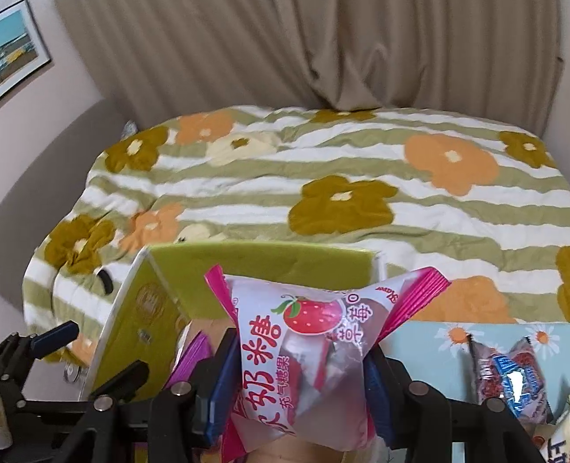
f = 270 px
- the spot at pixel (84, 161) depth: 1003mm.
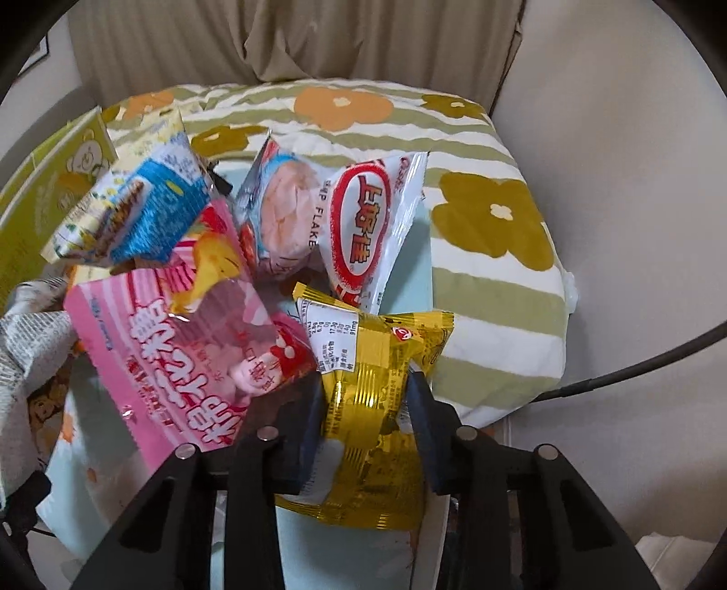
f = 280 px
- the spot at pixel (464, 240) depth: 456mm.
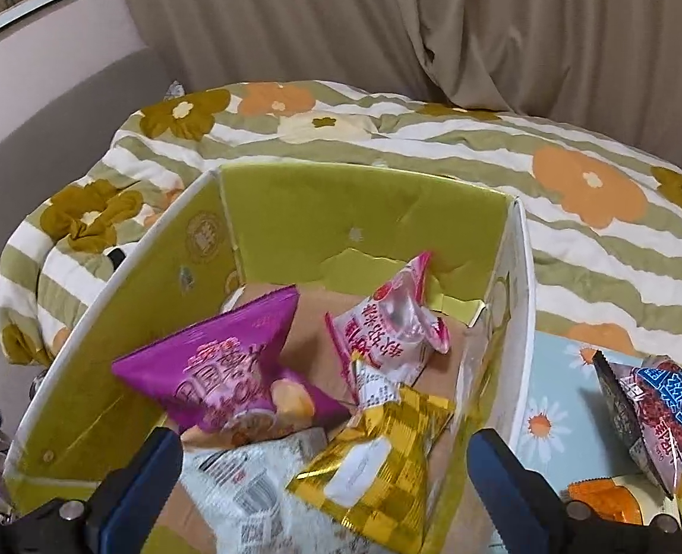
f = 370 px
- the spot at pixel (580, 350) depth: 284mm.
